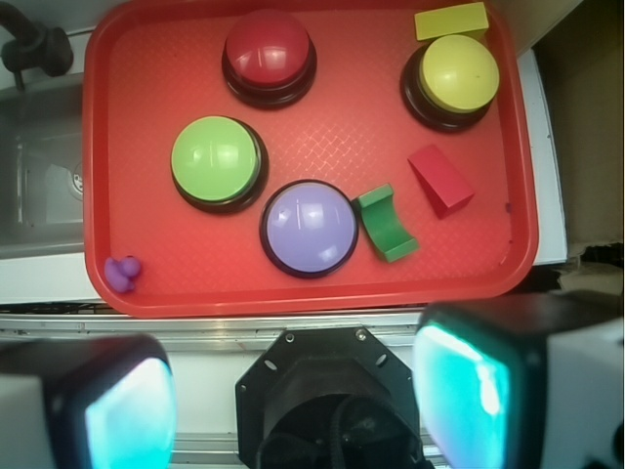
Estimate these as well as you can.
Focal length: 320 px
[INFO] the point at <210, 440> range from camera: 30 cm
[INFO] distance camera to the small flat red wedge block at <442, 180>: 29 cm
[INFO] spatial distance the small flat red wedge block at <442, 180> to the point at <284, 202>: 15 cm
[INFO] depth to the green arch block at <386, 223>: 29 cm
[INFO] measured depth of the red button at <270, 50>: 27 cm
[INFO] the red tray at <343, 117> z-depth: 31 cm
